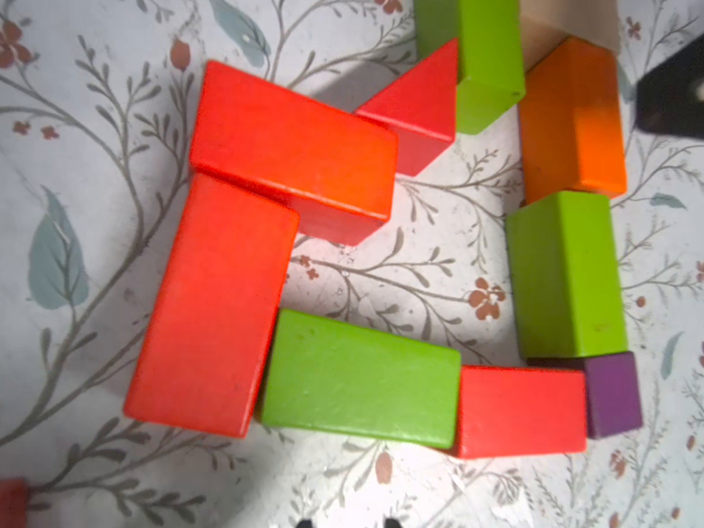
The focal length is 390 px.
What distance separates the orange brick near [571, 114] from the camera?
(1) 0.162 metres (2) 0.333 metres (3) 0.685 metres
(1)

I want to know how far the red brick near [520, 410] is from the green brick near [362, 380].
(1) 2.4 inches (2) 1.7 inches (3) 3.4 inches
(1)

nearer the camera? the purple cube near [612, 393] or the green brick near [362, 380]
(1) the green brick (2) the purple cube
(1)

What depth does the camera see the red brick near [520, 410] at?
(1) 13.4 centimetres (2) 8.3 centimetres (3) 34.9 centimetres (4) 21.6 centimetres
(1)

